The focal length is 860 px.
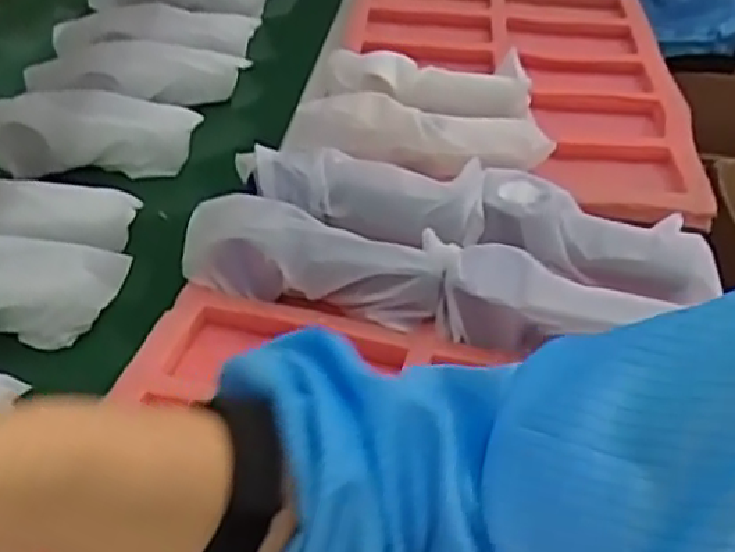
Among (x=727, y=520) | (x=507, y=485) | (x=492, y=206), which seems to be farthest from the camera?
(x=492, y=206)

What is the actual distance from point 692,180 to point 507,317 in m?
0.299

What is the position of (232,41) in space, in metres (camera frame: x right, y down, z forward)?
(-0.132, -0.229, 0.848)

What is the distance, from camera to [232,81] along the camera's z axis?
822 mm

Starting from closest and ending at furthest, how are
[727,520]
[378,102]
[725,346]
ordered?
[727,520]
[725,346]
[378,102]

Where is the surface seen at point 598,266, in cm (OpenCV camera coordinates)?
(15.5, -0.6, 57.8)

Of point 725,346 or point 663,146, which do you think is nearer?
point 725,346

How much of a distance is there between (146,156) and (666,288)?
42.9 centimetres

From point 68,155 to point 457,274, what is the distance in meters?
0.370

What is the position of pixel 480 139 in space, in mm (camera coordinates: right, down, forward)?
(89, -107, 686)

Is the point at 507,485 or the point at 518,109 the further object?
the point at 518,109

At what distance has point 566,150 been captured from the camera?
2.472 ft

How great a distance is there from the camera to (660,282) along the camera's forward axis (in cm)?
56.3

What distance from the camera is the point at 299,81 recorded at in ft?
3.187

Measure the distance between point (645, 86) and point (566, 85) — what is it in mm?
76

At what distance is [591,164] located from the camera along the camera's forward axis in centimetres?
74.6

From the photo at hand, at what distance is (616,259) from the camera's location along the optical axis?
57.3 cm

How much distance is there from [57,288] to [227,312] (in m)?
0.112

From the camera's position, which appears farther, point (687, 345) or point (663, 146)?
point (663, 146)

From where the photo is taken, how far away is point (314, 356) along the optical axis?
1.190ft

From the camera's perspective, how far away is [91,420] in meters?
0.289

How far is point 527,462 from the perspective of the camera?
0.302 meters

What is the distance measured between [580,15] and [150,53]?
1.618ft
